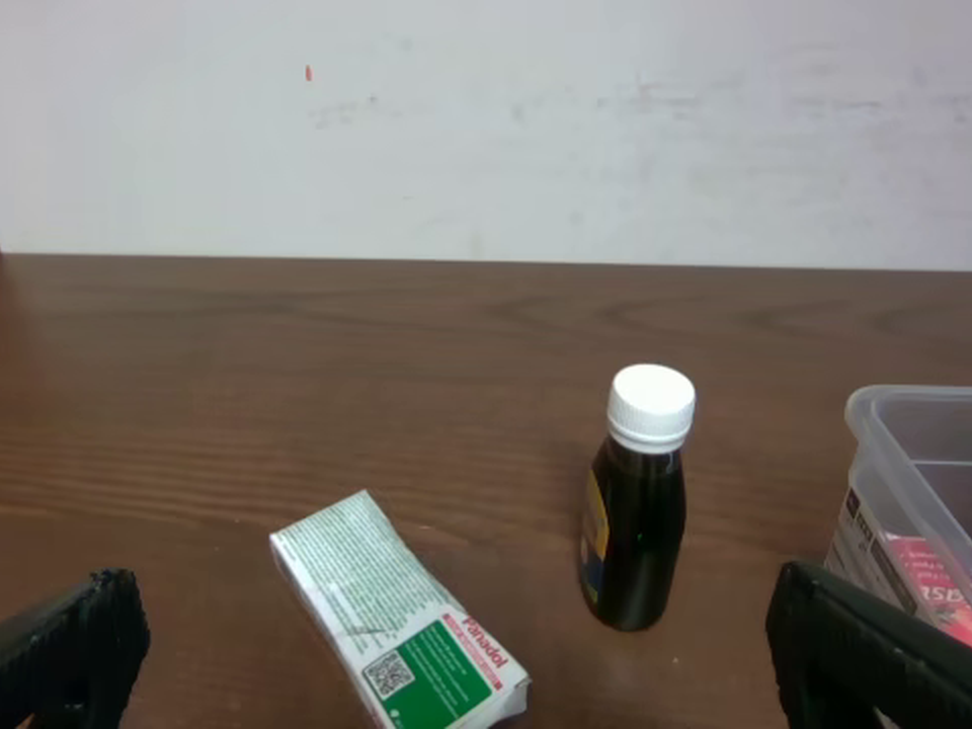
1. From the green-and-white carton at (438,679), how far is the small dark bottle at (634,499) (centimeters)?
10 centimeters
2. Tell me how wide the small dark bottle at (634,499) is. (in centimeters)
4 centimeters wide.
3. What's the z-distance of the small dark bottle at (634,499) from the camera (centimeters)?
Approximately 24 centimeters.
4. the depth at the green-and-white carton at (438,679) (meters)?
0.23 meters from the camera.
